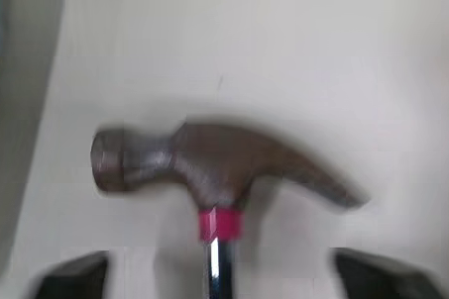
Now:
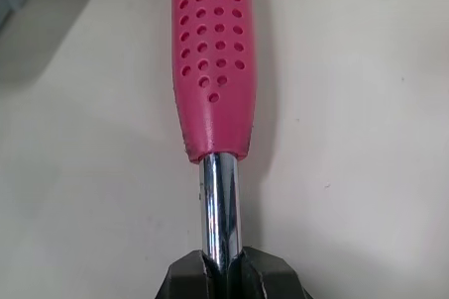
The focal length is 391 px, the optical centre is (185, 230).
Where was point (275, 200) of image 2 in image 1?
out of view
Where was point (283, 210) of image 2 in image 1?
out of view
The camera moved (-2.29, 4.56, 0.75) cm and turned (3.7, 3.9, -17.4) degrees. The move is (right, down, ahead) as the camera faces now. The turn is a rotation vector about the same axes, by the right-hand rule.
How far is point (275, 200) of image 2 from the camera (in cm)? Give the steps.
Match in image 1: out of view, so can't triangulate
Depth by eye ≈ 10.3 cm
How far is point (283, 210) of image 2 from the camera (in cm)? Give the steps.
Match in image 1: out of view, so can't triangulate
Depth by eye ≈ 10.2 cm
